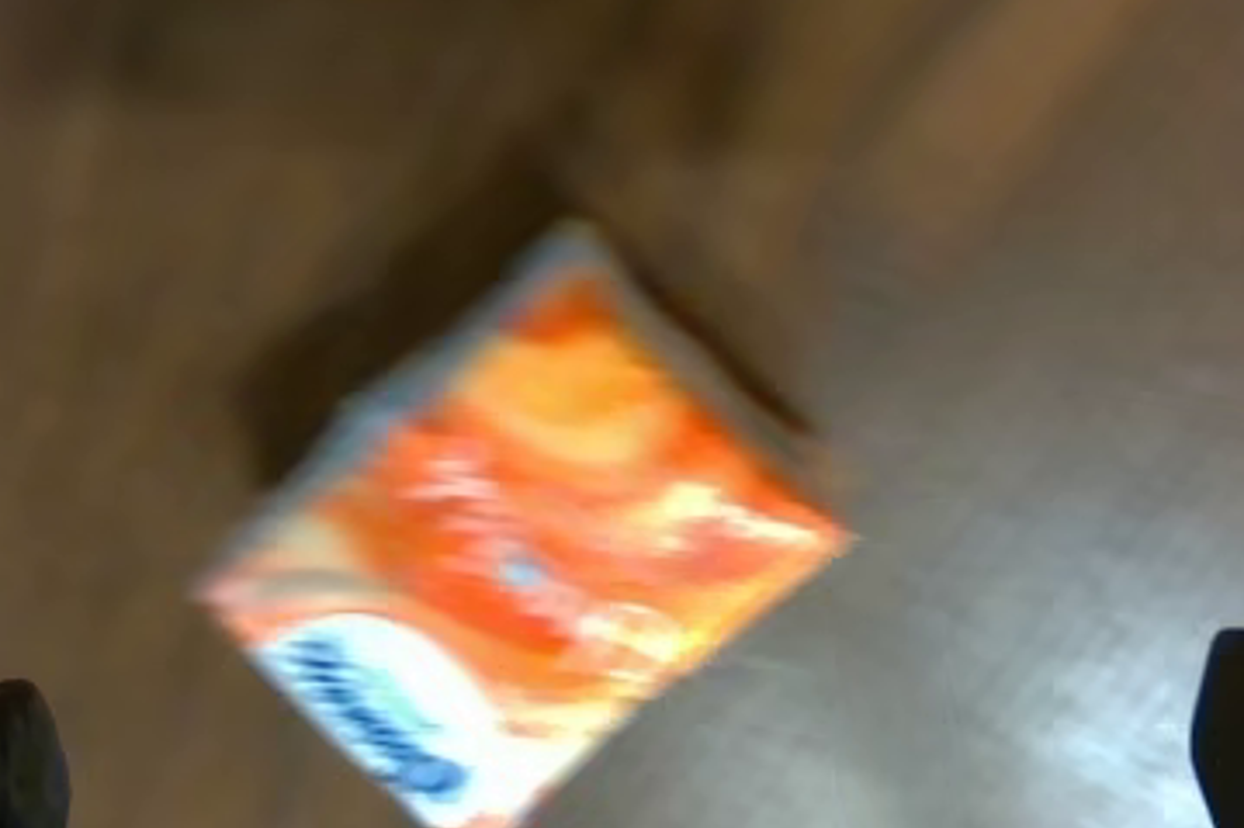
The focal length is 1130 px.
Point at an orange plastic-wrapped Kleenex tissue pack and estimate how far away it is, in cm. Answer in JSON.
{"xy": [545, 521], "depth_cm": 14.4}
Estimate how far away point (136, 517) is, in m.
0.184
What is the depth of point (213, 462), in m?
0.181
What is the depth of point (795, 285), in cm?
16.4
